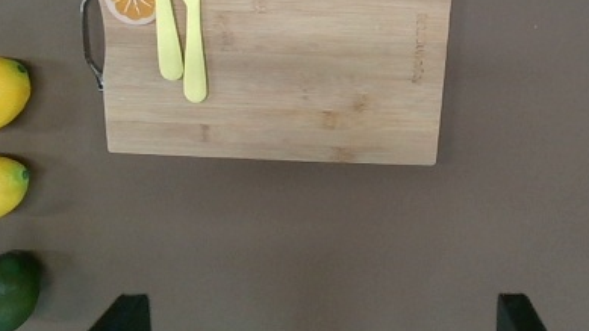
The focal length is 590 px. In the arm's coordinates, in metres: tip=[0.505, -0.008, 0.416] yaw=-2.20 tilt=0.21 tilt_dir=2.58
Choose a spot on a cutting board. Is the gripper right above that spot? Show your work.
Cutting board: at (324, 9)
Where the gripper would land: (343, 21)
Error right in the image ≈ -0.017 m
Error up in the image ≈ 0.012 m
Image right, in the arm's axes = (cos(yaw), sin(yaw)) = (cos(-2.20), sin(-2.20)) = (-0.589, -0.808)
Image up, in the arm's axes = (-sin(yaw), cos(yaw)) = (0.808, -0.589)
Move = error right · image right + error up · image up = -0.017 · (-0.589, -0.808) + 0.012 · (0.808, -0.589) = (0.020, 0.007) m
Target = tip + move = (0.505, -0.008) + (0.020, 0.007) = (0.525, -0.001) m
Length of the move = √(0.020² + 0.007²) = 0.021 m
Lined up (within 0.02 m)? 0.021 ≥ 0.02, so no
